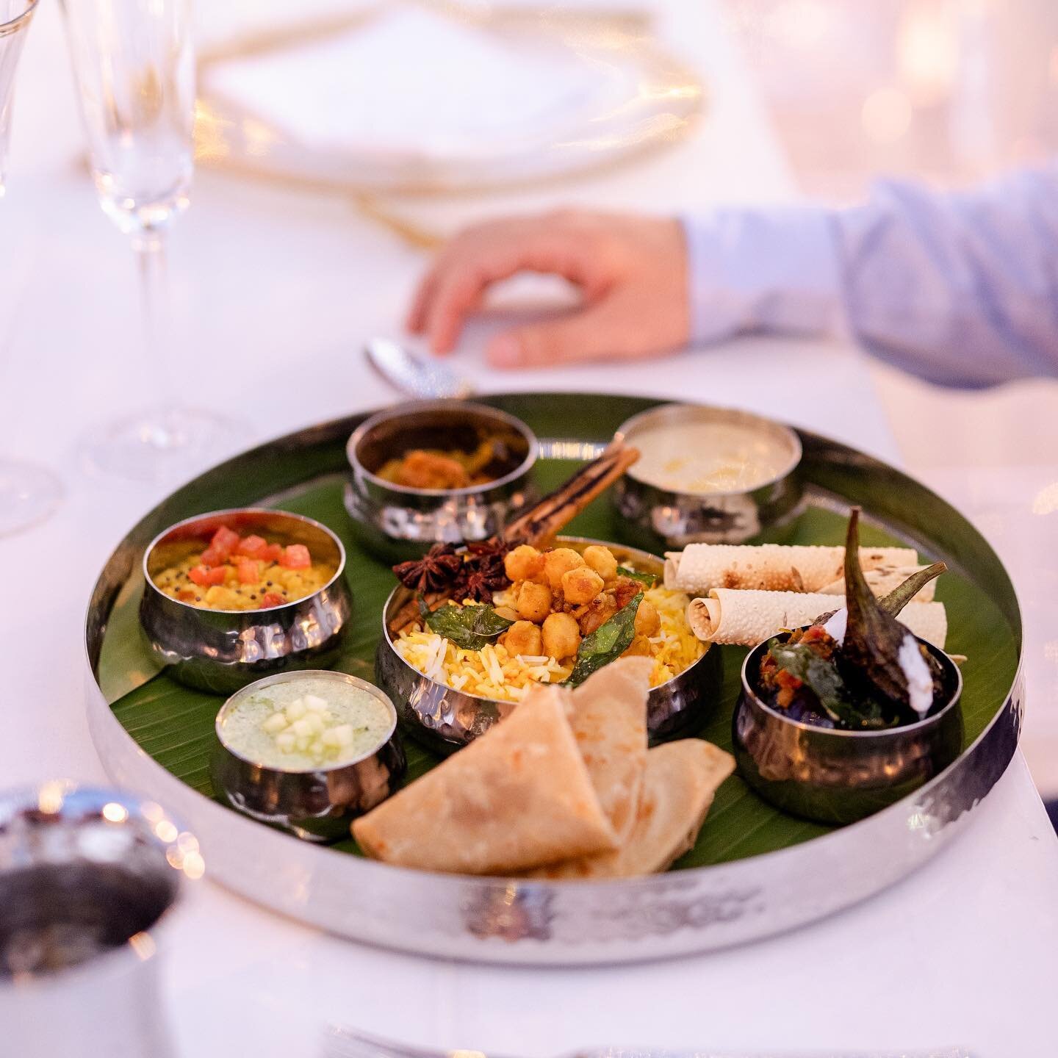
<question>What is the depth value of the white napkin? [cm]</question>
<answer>around 113.3 centimeters</answer>
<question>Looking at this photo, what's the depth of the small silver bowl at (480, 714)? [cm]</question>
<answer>around 67.5 centimeters</answer>
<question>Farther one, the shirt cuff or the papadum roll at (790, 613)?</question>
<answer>the shirt cuff</answer>
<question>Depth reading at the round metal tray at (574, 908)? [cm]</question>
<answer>around 61.2 centimeters</answer>
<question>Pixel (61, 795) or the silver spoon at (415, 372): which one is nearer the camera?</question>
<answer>pixel (61, 795)</answer>
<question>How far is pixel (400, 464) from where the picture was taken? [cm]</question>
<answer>around 84.3 centimeters</answer>
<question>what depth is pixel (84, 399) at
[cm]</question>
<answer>around 93.3 centimeters</answer>
